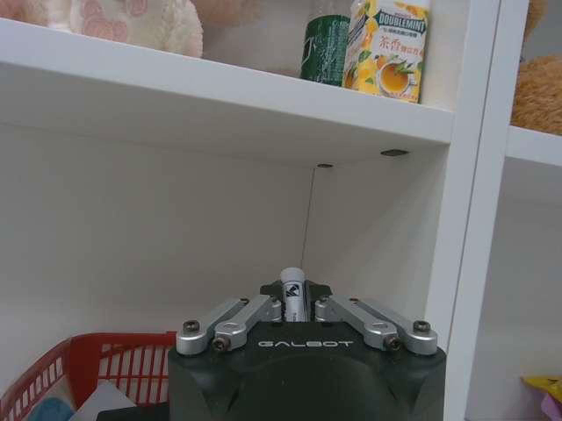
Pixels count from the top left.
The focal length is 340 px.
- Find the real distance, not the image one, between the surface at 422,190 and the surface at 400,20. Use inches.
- roughly 4.2 inches
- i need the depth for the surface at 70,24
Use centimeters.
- It's 16.6 centimeters away.
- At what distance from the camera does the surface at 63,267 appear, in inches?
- Roughly 14.4 inches from the viewpoint.
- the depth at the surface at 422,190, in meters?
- 0.208 meters or so.
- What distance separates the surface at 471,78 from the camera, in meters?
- About 0.189 meters.
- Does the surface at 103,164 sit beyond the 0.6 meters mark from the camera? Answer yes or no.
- no
